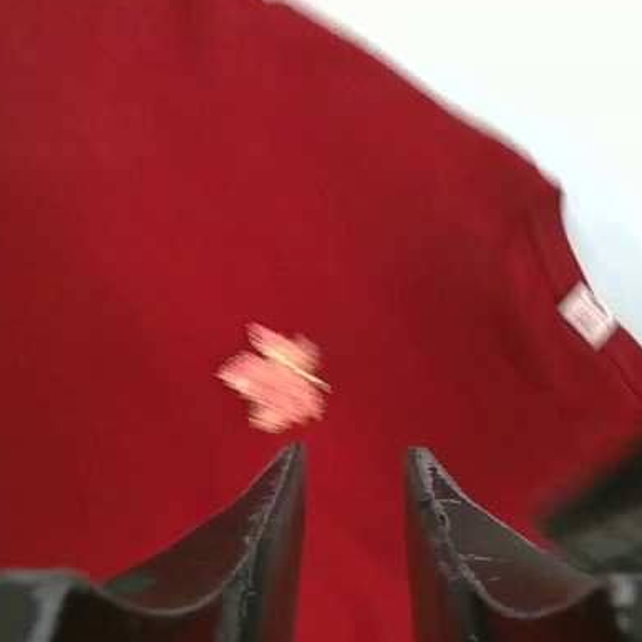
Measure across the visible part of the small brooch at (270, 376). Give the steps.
Real span ≈ 4.5 cm
Edges: (239, 354), (322, 412)
Span in pixels = sqrt((322 - 239)^2 + (412 - 354)^2) = 101 px
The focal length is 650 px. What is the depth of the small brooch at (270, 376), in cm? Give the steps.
Distance from the camera = focal length * real span / span in pixels = 650 * 4.5 / 101 = 29.0 cm
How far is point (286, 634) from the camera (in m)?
0.112
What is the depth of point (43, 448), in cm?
24.9
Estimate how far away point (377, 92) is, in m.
0.329
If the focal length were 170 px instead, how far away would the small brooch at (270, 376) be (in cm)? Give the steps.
Distance from the camera = focal length * real span / span in pixels = 170 * 4.5 / 101 = 7.6 cm
